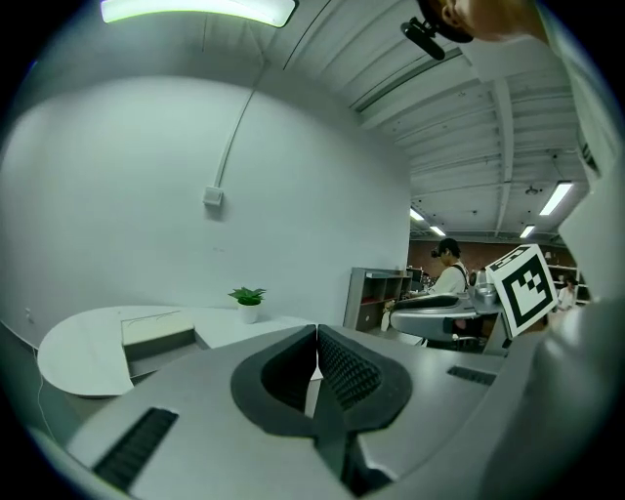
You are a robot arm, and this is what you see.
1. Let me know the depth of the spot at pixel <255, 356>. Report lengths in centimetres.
About 6.1 centimetres
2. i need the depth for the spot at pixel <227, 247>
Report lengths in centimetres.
About 71.1 centimetres
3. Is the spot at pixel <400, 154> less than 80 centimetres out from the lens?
No
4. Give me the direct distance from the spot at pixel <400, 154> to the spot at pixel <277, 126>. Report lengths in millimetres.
About 1599 millimetres
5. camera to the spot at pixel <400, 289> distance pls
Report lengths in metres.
About 1.350 metres
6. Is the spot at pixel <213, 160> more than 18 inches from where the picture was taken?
Yes
